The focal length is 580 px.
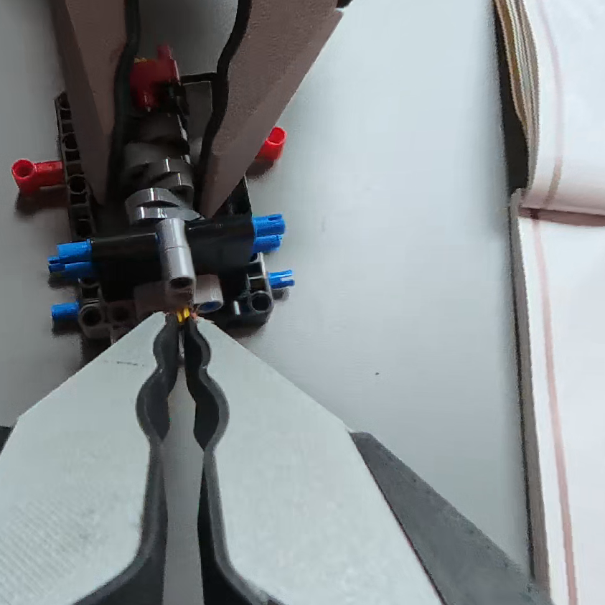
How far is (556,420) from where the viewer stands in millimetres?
175

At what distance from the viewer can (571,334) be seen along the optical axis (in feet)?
0.617

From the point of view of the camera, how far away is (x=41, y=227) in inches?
6.95

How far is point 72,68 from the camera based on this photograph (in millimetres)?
146

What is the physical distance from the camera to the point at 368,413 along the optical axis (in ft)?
0.556

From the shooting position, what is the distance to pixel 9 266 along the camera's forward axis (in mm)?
168

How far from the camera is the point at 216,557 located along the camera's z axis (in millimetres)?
70
